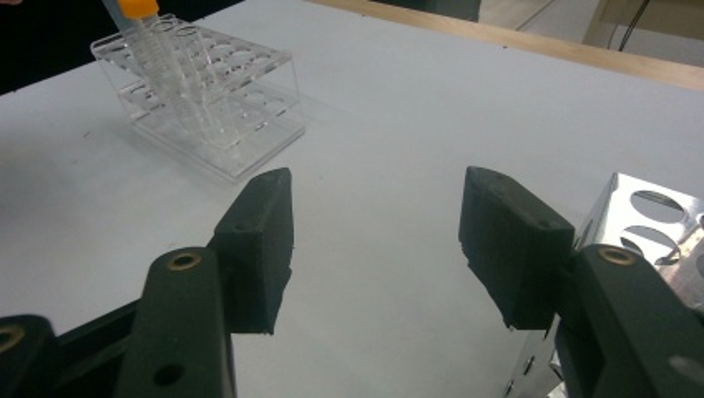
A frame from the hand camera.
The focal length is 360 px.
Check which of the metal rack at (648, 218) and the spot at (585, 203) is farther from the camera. The spot at (585, 203) is farther.
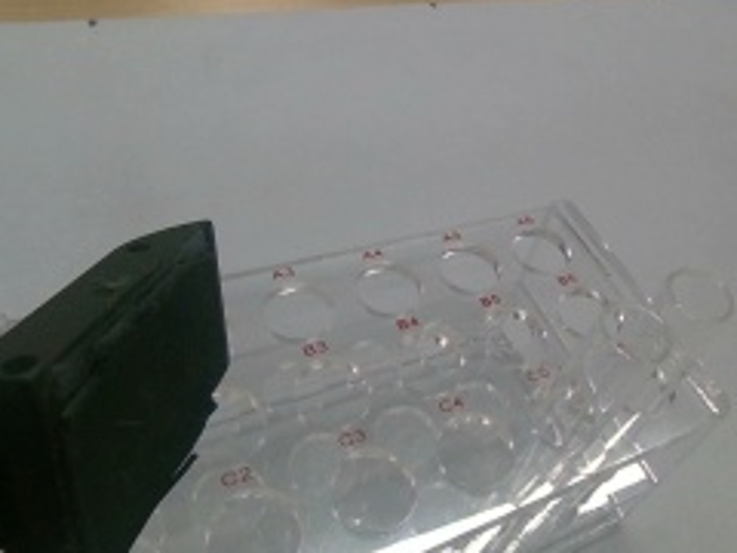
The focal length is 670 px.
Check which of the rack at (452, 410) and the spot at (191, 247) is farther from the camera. The rack at (452, 410) is farther.
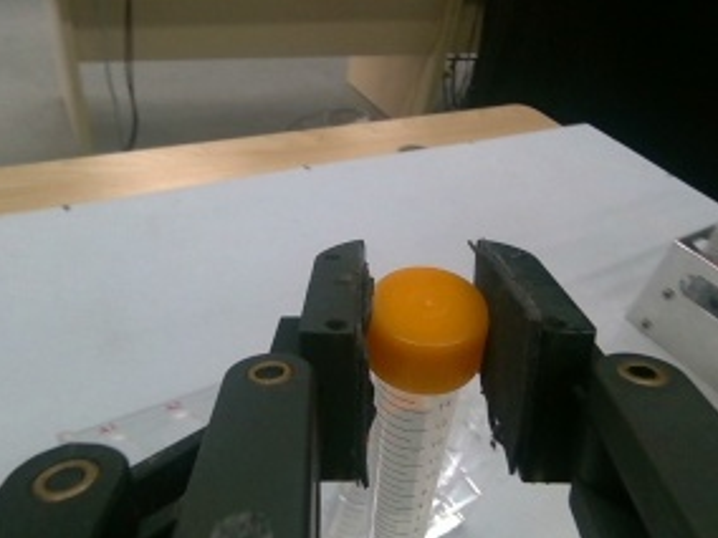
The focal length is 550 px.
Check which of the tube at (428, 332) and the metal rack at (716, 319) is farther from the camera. The metal rack is farther.
